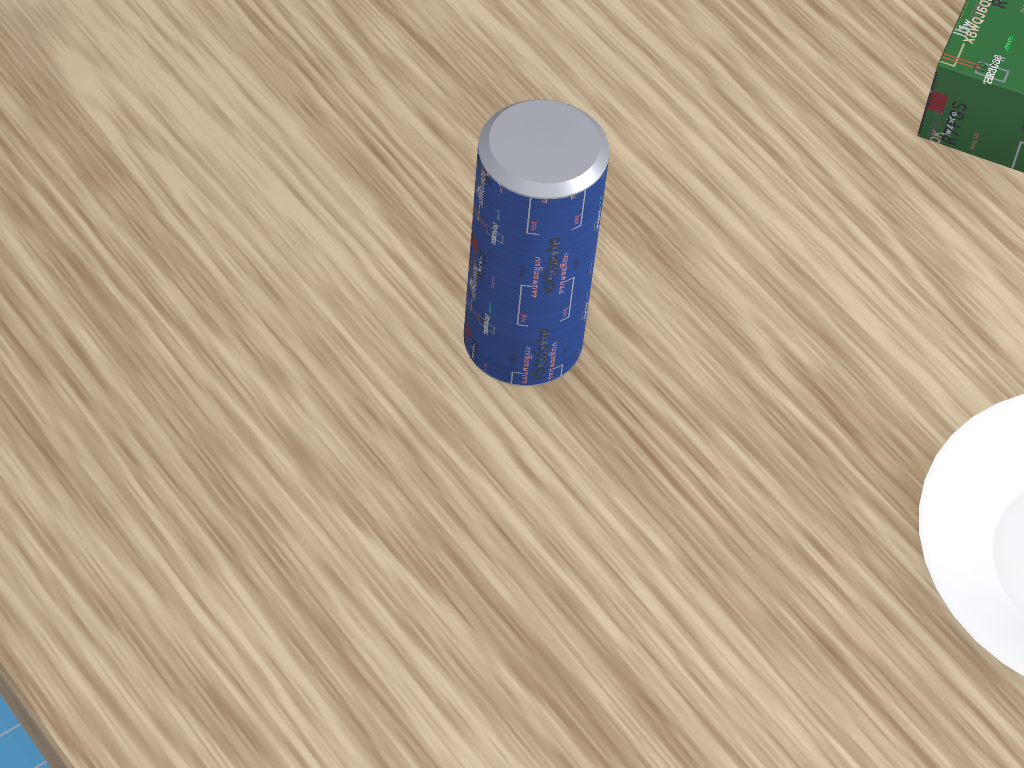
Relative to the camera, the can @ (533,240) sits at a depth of 1008 mm.
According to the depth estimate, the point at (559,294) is 1039 mm from the camera.
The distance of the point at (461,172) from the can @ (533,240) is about 165 mm.
